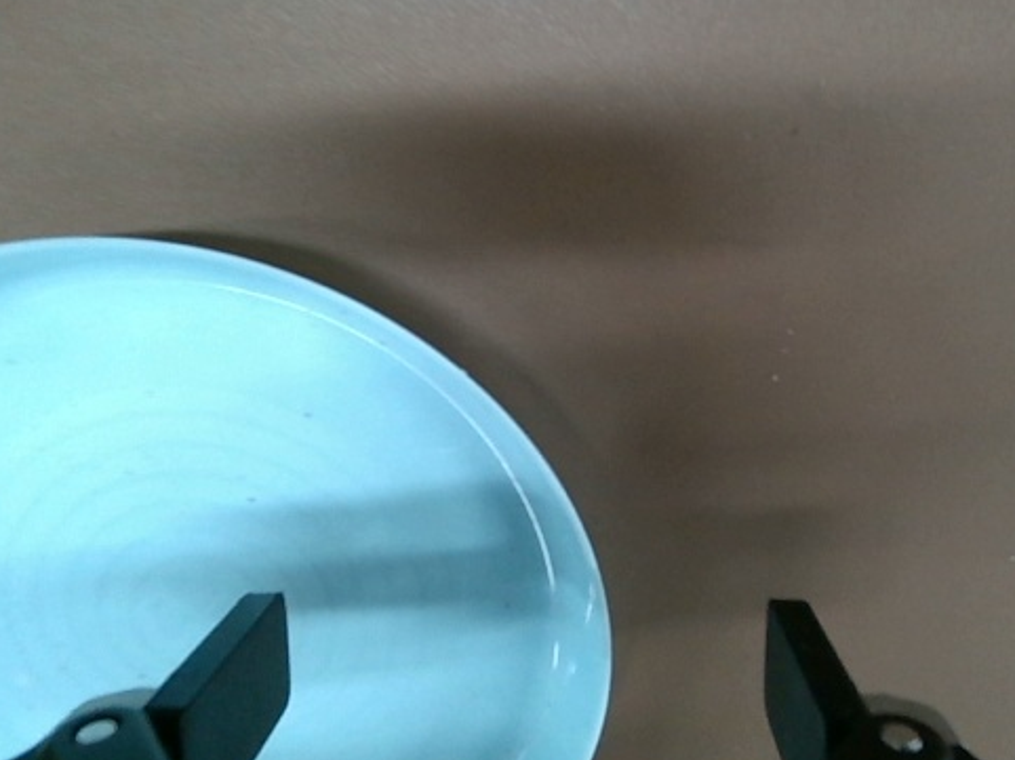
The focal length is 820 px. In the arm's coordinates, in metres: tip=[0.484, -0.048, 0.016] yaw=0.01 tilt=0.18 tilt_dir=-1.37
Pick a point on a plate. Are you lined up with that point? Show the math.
Plate: at (165, 430)
Spot straight below the gripper: (536, 566)
Gap right in the image: about -0.077 m
Gap up in the image: about 0.035 m
Image right, in the arm's axes = (cos(yaw), sin(yaw)) = (cos(0.01), sin(0.01)) = (1.000, 0.010)
Image up, in the arm's axes = (-sin(yaw), cos(yaw)) = (-0.010, 1.000)
Move = gap right * image right + gap up * image up = -0.077 * (1.000, 0.010) + 0.035 * (-0.010, 1.000) = (-0.077, 0.034) m
Goal = tip + move = (0.484, -0.048) + (-0.077, 0.034) = (0.407, -0.014) m
Length of the move = sqrt((-0.077)^2 + 0.034^2) = 0.084 m
Lined up (within 0.02 m)? 0.084 >= 0.02, so no
